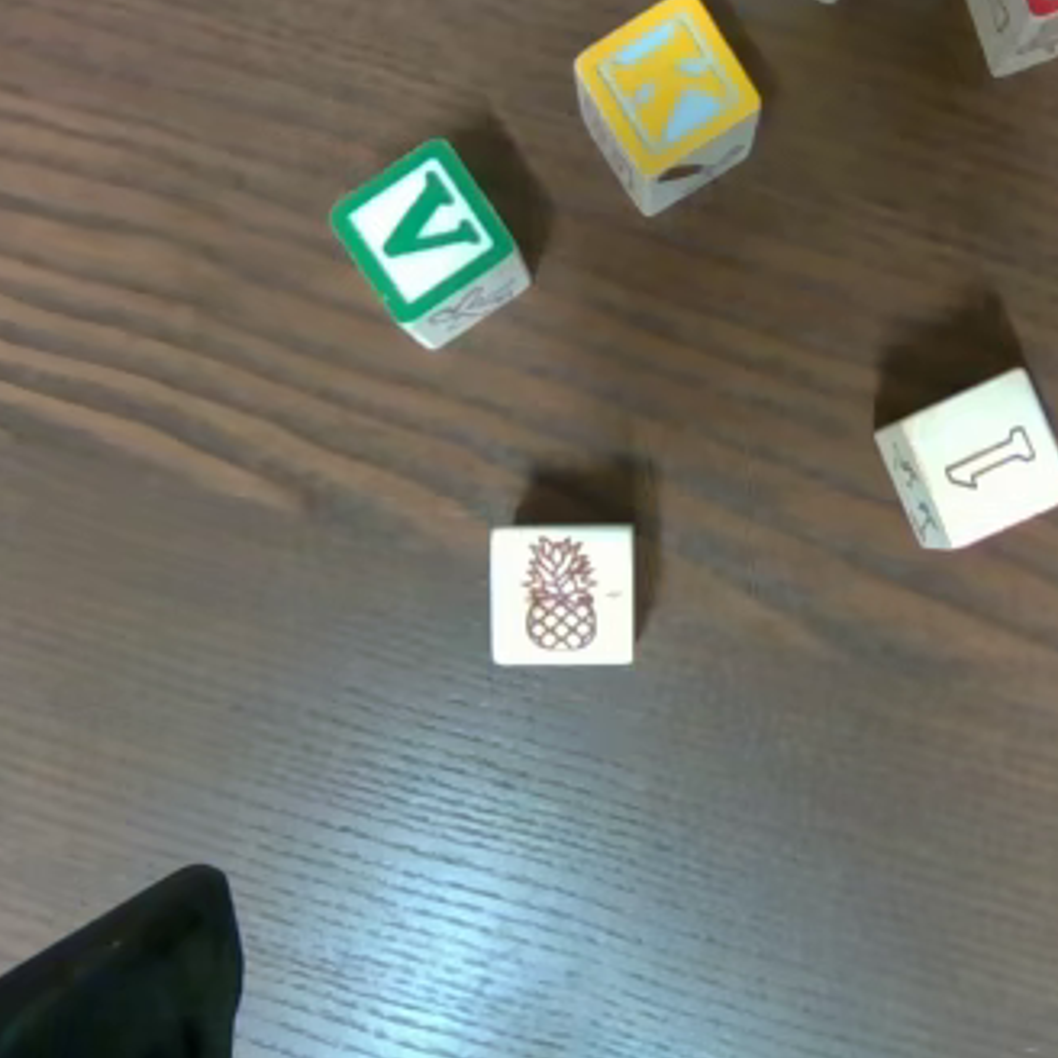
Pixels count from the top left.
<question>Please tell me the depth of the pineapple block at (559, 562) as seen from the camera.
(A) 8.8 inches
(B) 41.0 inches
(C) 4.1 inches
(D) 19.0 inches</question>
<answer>A</answer>
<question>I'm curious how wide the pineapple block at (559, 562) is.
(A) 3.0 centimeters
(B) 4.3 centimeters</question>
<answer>A</answer>
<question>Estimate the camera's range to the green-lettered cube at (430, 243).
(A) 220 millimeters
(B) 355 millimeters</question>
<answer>A</answer>
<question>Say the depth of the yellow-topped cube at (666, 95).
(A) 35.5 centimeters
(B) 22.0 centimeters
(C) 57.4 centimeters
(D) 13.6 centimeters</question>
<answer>B</answer>
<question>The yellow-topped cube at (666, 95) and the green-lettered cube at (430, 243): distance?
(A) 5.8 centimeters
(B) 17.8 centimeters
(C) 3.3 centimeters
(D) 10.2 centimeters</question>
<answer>A</answer>
